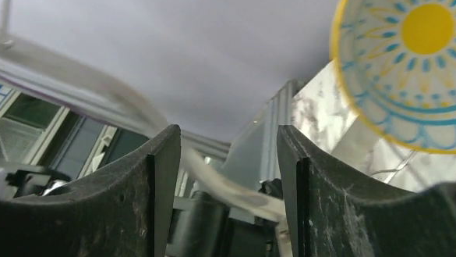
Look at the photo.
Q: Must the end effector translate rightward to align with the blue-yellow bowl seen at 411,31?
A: Yes.
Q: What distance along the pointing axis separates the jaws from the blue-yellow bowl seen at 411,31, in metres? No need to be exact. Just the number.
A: 0.05
